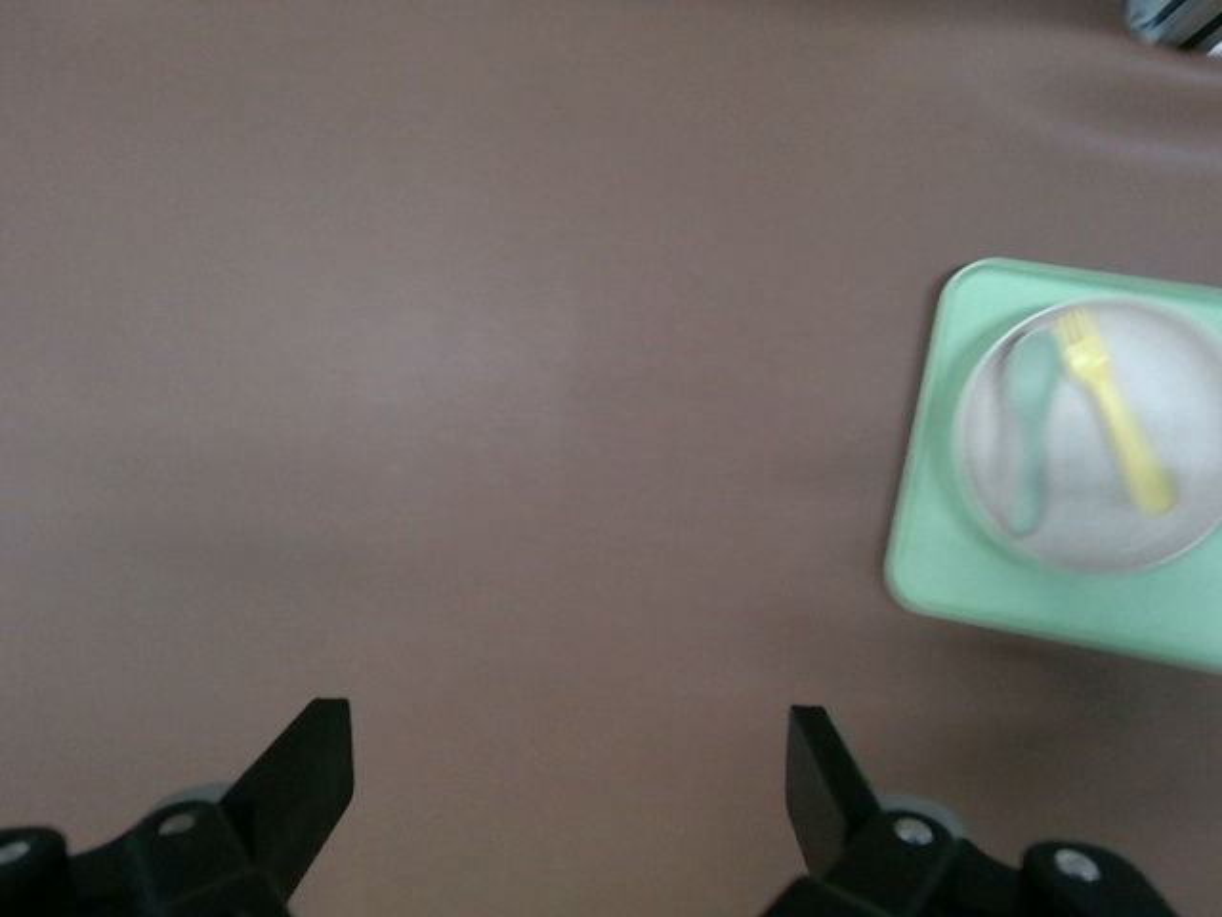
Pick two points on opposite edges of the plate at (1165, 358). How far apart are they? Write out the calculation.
Physical size ≈ 19.8 cm
Edges: (1087, 300), (1087, 572)
Size in the image = 572 - 300 = 272 px
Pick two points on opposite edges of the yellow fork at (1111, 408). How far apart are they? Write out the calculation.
Physical size ≈ 16.0 cm
Edges: (1064, 313), (1163, 511)
Size in the image = sqrt((1163 - 1064)^2 + (511 - 313)^2) = 221 px
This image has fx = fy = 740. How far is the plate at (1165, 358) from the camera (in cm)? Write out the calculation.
Distance = focal length * physical size / size in the image = 740 * 19.8 / 272 = 53.9 cm
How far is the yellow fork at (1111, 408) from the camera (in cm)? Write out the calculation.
Distance = focal length * physical size / size in the image = 740 * 16.0 / 221 = 53.6 cm
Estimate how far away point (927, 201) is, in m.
0.553
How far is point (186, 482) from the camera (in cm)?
63.0
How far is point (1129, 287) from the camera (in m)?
0.537
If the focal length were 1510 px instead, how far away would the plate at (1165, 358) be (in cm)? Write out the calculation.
Distance = focal length * physical size / size in the image = 1510 * 19.8 / 272 = 109.9 cm
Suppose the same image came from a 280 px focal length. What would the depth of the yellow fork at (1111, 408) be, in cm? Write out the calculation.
Distance = focal length * physical size / size in the image = 280 * 16.0 / 221 = 20.3 cm
